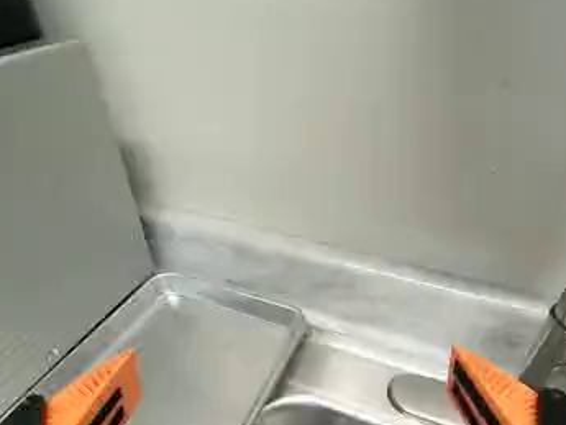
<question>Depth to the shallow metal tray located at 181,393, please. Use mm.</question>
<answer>406mm</answer>
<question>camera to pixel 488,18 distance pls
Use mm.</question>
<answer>317mm</answer>
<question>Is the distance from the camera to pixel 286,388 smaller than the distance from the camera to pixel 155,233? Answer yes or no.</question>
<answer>yes</answer>
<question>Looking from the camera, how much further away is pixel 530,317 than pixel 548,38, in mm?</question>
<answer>82mm</answer>
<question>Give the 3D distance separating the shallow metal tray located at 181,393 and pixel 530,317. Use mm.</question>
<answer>382mm</answer>
